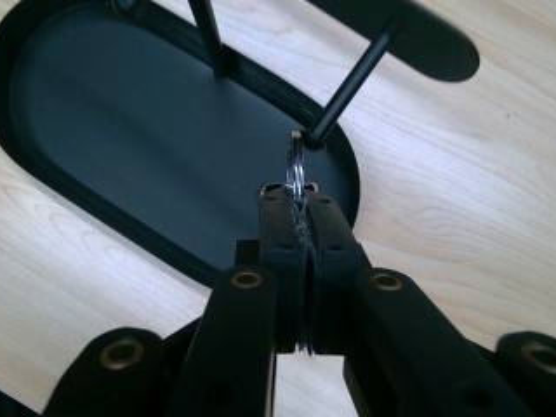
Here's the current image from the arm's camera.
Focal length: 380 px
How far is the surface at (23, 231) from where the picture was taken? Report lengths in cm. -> 29.0 cm
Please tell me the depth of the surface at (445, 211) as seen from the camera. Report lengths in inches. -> 11.8 in
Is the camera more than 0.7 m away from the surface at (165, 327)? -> no
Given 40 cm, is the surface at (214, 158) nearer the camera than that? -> yes
